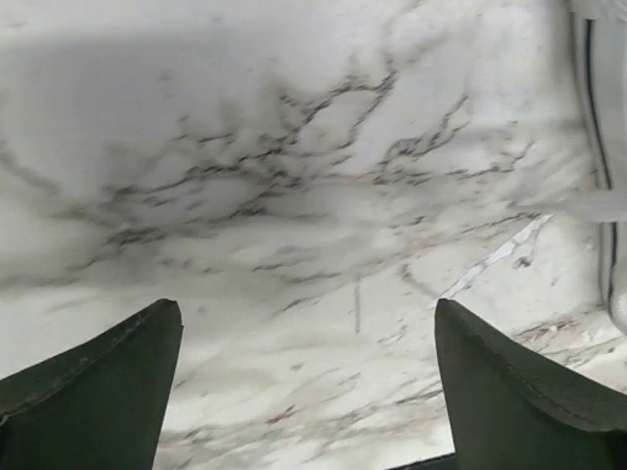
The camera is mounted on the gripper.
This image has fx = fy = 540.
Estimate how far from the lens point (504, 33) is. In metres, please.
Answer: 0.138 metres from the camera.
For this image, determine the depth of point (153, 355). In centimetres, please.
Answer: It's roughly 12.4 centimetres from the lens.
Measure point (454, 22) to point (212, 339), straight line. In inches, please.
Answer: Around 4.9 inches.
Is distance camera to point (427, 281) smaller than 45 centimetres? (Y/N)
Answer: Y
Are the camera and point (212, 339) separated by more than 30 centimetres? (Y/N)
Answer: N
